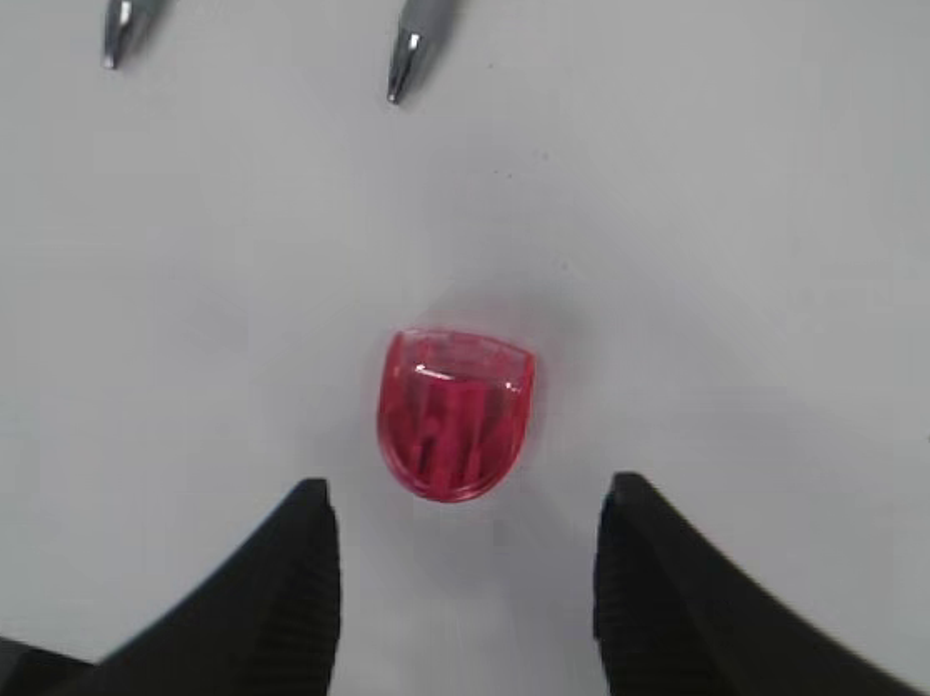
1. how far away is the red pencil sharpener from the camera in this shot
198 millimetres
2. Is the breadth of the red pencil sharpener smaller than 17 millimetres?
No
